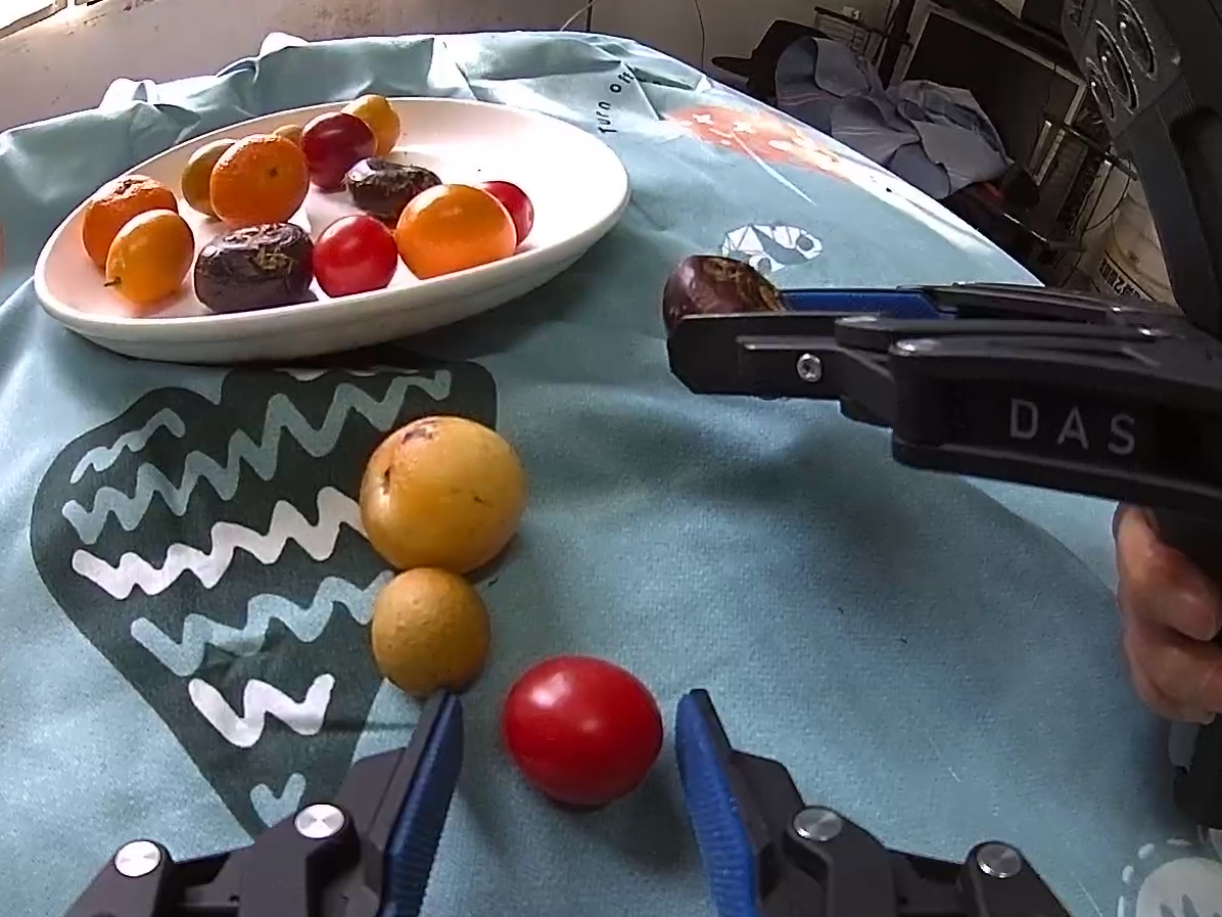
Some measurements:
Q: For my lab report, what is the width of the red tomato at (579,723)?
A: I'd say 3.1 centimetres.
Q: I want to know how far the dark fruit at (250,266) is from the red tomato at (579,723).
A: About 16.8 centimetres, straight-line.
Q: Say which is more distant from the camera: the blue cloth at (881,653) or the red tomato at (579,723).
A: The blue cloth is further.
